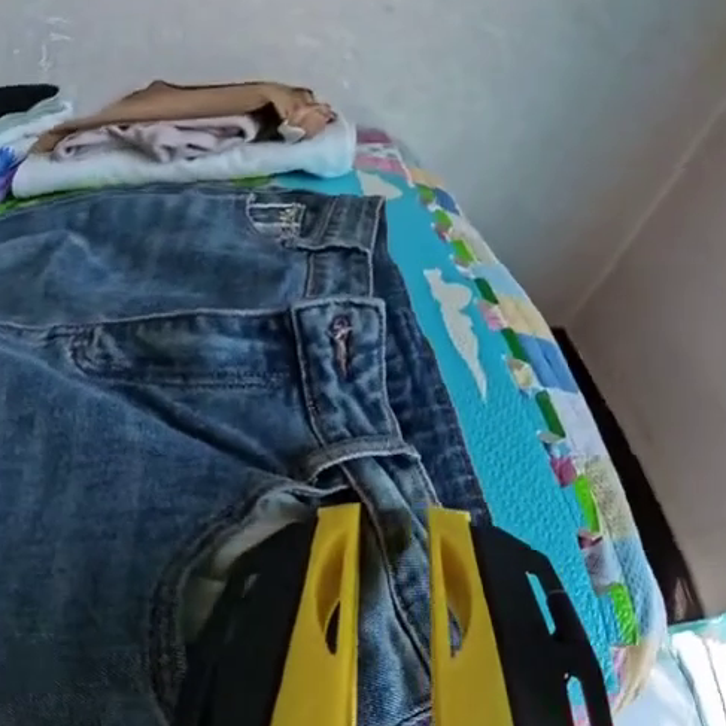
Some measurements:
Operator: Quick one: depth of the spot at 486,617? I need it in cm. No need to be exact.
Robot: 7
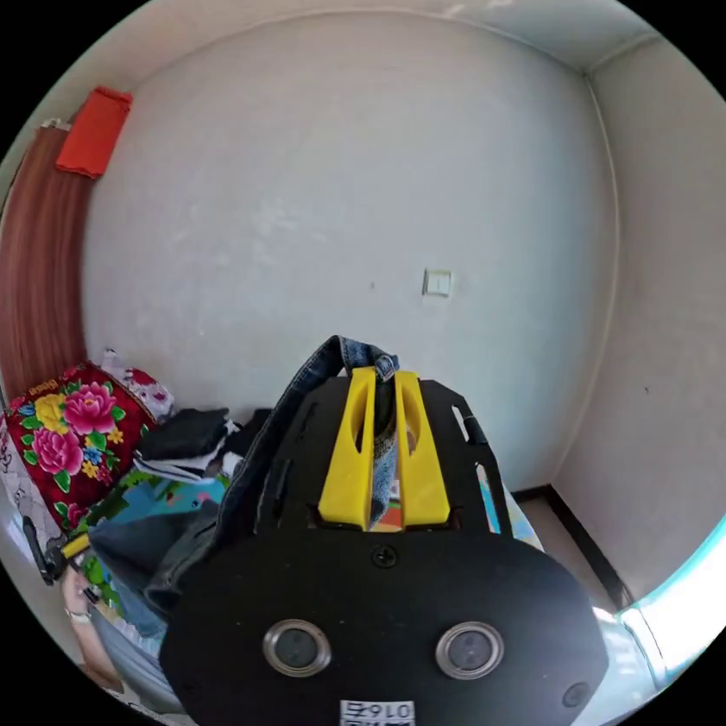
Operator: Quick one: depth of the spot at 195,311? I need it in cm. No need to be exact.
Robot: 95
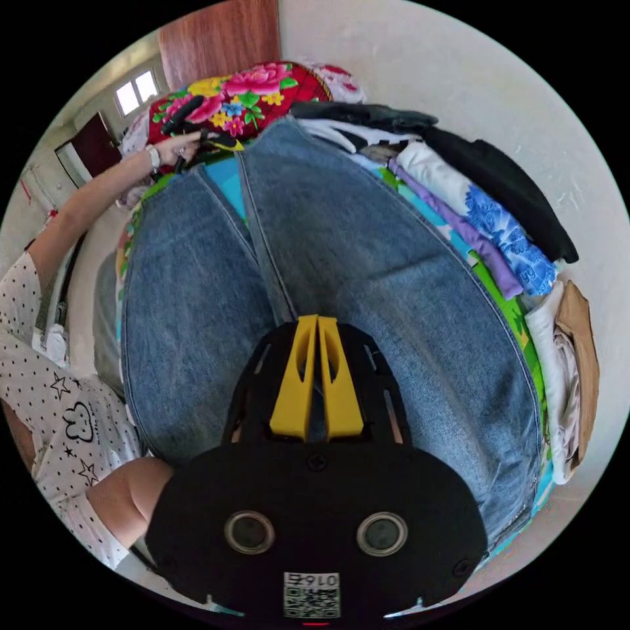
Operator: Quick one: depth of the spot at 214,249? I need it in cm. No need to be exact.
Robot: 24
